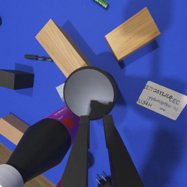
- closer to viewer the card seen at (162,100) vs the can seen at (90,92): The can
- the spot at (116,37) range from camera: 187 mm
- depth at the spot at (164,88): 219 mm
- distance from camera to the block seen at (61,48): 181 mm
- the battery seen at (102,3) range from camera: 208 mm
- 3D distance between the block seen at (61,48) and the bottle seen at (36,150): 153 mm
- the spot at (156,111) or the bottle seen at (36,150) in front: The bottle seen at (36,150)
- the spot at (34,106) z-depth: 288 mm
